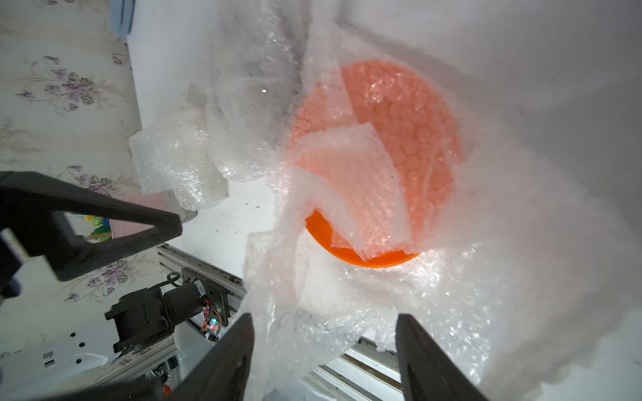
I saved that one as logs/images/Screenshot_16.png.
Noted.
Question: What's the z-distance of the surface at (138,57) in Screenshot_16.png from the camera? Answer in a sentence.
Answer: That's 52.9 cm.

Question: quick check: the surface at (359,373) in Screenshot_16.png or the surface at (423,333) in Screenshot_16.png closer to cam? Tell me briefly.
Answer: The surface at (423,333) in Screenshot_16.png, I think.

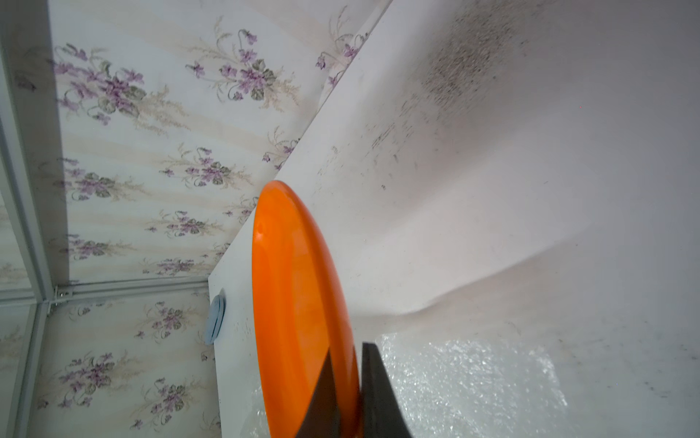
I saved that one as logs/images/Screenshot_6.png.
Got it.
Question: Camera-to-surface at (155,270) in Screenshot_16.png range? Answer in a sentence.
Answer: That's 67.0 cm.

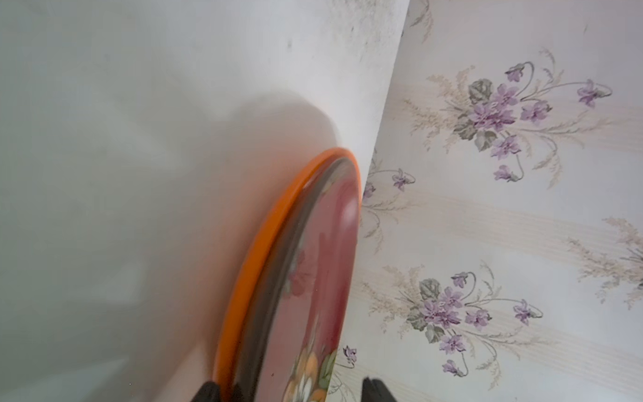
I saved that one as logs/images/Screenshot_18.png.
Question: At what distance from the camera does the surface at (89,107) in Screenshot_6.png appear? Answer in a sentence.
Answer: The camera is 37.1 cm from the surface at (89,107) in Screenshot_6.png.

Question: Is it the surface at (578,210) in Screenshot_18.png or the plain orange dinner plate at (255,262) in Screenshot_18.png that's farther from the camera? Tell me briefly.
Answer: the surface at (578,210) in Screenshot_18.png

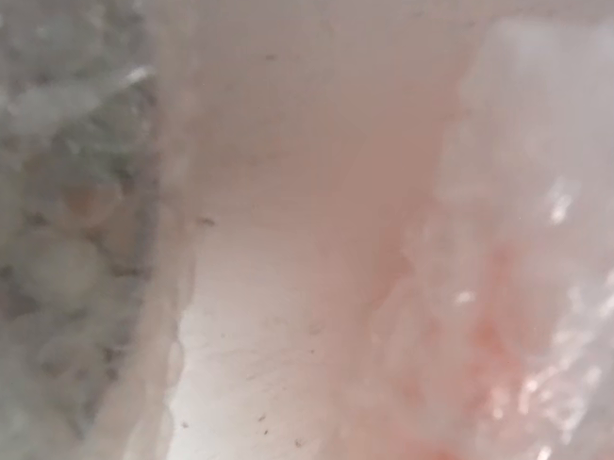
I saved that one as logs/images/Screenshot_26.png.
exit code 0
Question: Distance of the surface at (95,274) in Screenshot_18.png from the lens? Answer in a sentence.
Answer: It's 6.7 cm away.

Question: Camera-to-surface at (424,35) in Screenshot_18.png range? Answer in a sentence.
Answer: It's about 37.0 cm away.

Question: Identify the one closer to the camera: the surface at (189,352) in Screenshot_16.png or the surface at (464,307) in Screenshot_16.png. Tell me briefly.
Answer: Should be the surface at (464,307) in Screenshot_16.png.

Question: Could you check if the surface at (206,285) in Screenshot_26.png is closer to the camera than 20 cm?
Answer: Yes.

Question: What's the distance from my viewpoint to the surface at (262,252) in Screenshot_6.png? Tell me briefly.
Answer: 18.8 cm, roughly.

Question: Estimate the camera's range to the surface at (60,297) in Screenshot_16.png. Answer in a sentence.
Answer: It's roughly 53.2 cm from the lens.

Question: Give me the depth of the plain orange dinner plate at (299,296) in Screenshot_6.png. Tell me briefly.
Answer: Roughly 16.1 cm.

